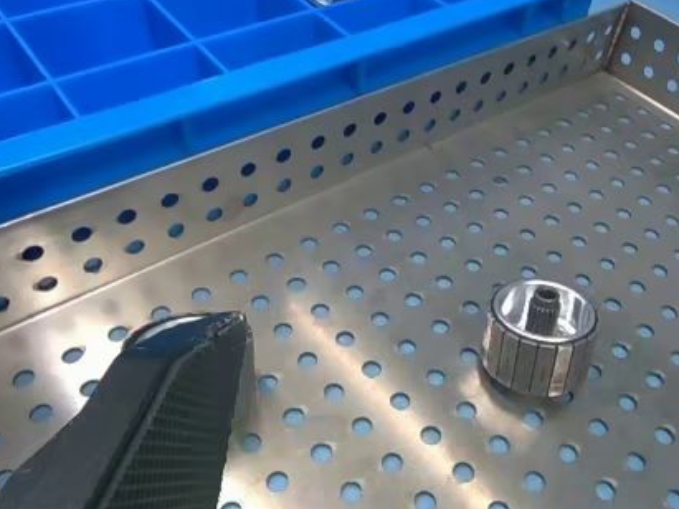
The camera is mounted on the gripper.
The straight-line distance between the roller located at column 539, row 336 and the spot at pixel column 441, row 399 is 41 mm.
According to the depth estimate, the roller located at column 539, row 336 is 202 mm from the camera.
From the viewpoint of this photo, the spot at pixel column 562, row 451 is 210 mm away.
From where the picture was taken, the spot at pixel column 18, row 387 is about 223 mm away.
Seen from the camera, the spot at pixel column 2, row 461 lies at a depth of 205 mm.
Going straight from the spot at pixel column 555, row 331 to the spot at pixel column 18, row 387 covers 178 mm.
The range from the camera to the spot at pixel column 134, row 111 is 233 mm.
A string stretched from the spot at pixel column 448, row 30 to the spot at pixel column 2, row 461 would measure 240 mm.
